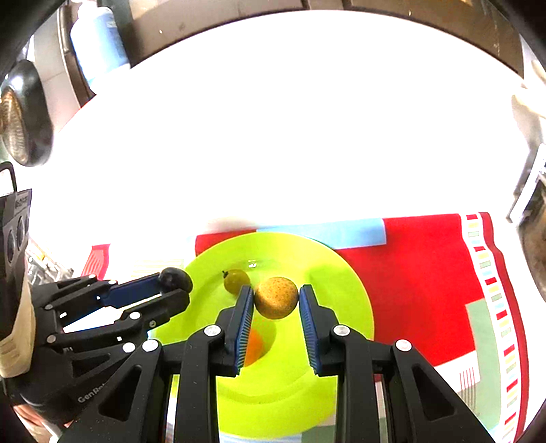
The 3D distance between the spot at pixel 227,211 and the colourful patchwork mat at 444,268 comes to 26.8 cm.
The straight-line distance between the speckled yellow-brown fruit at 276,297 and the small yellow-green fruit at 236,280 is 10.4 cm.
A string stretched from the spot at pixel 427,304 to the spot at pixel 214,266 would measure 23.9 cm.
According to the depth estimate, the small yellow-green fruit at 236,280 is 20.2 cm from the camera.
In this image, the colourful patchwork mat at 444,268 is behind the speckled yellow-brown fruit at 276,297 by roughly 7.6 cm.
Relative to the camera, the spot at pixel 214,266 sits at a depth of 23.1 cm.
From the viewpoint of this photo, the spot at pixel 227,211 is 24.9 cm away.
